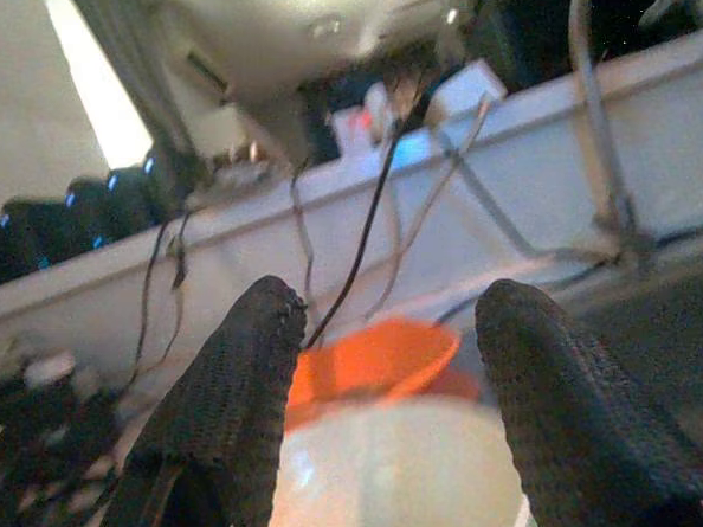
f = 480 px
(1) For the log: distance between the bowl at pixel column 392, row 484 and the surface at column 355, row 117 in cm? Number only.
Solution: 48.8
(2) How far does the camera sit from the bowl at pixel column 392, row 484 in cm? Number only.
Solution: 23.5
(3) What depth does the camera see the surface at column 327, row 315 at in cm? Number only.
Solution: 58.4
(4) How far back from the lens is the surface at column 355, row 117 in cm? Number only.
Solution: 62.1
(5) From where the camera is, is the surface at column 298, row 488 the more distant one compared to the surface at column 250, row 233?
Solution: No.
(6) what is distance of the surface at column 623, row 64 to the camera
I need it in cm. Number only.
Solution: 53.8
